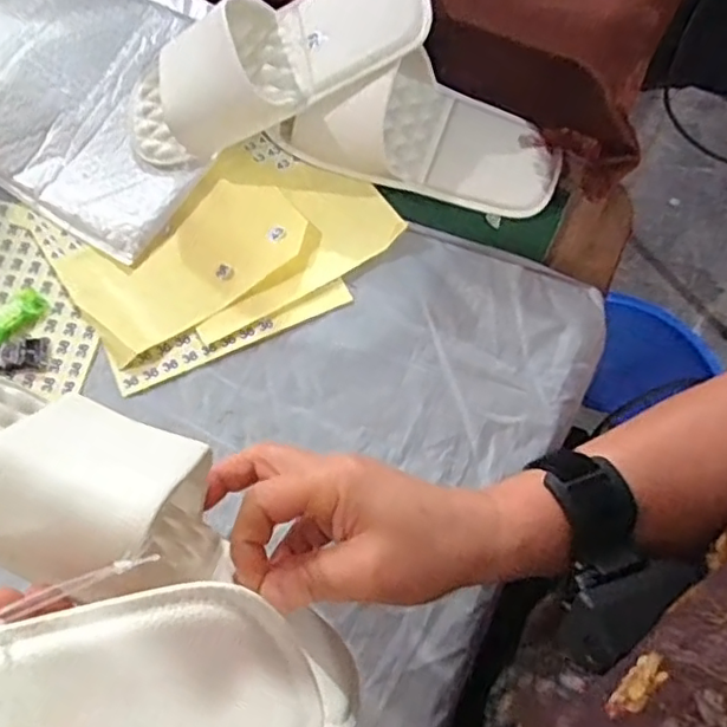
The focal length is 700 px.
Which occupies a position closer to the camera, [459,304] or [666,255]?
[459,304]

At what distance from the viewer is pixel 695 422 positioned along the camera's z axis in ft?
1.191

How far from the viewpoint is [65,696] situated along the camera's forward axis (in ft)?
0.659

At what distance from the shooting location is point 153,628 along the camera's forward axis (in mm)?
196

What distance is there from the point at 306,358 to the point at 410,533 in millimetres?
191

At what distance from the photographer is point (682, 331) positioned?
92.9 cm

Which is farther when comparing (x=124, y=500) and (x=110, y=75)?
(x=110, y=75)

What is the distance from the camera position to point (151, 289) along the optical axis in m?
0.486

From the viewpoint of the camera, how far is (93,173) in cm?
51.5

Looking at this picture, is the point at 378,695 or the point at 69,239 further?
the point at 69,239

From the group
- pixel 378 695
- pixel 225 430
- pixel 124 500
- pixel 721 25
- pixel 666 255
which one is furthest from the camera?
pixel 666 255

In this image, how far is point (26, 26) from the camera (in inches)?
21.02

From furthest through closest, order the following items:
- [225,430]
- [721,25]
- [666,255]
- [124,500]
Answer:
[666,255] > [721,25] > [225,430] > [124,500]

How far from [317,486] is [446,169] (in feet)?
1.001

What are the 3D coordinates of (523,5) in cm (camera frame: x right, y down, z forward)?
(11.0, -24.7, 48.2)

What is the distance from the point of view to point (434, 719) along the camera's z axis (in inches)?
15.80

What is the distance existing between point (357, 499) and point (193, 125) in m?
0.311

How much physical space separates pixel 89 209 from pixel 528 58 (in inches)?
13.11

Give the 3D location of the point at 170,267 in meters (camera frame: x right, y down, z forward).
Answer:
(-0.138, -0.069, 0.494)

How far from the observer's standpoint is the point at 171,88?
488 mm

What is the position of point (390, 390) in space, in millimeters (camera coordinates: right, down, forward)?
(18, 18, 471)

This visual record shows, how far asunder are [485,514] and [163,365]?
244mm

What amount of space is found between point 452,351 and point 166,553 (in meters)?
0.249
